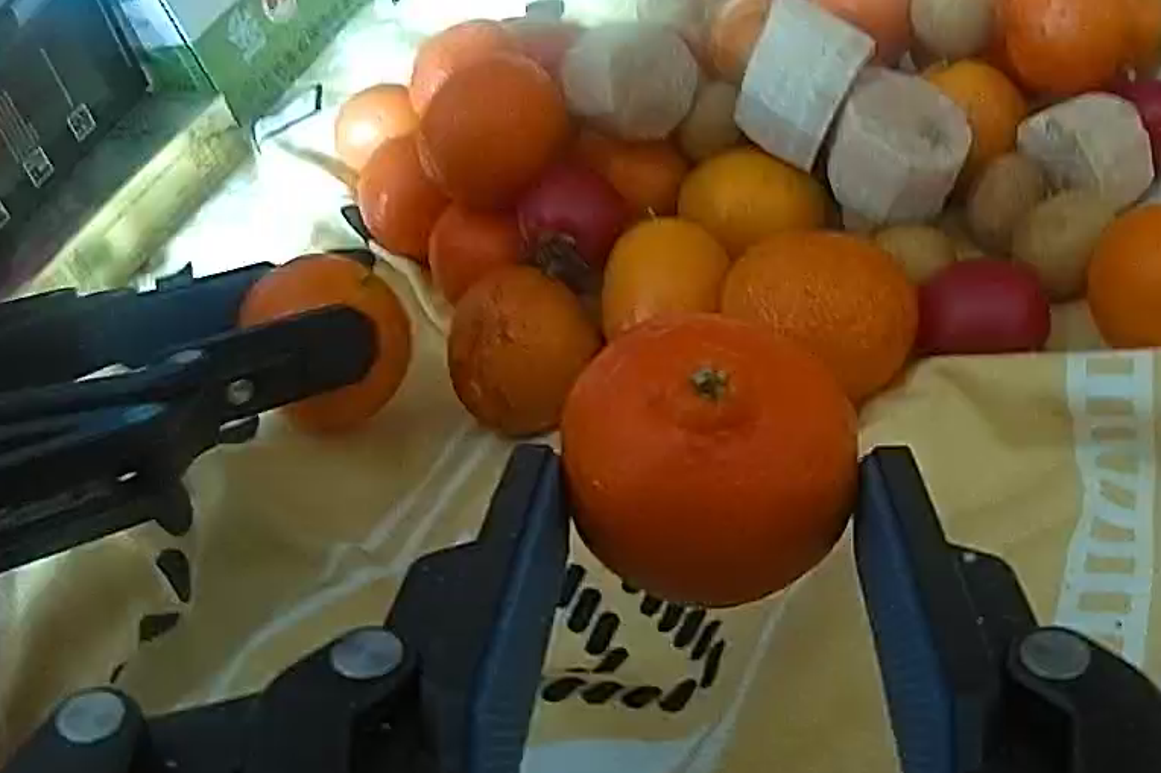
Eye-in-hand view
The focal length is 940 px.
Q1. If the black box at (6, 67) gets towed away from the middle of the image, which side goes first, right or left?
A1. left

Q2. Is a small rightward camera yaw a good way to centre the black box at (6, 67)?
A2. no

